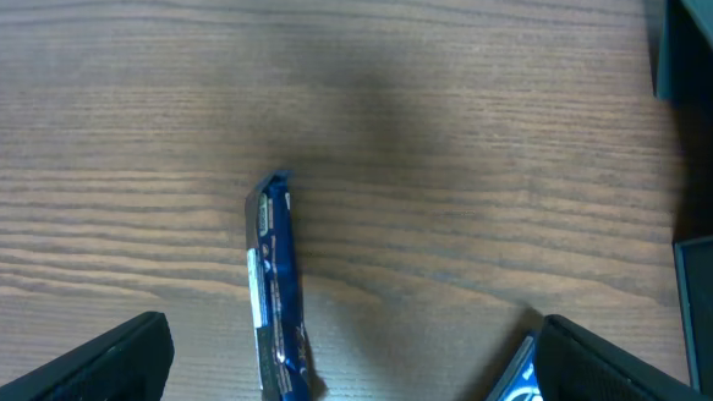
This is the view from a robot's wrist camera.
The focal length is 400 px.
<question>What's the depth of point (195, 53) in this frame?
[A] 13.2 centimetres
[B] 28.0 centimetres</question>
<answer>[B]</answer>
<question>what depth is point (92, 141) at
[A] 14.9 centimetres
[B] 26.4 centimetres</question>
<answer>[B]</answer>
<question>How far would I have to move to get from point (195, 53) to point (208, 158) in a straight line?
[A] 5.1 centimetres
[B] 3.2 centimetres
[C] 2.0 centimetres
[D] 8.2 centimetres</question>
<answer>[D]</answer>
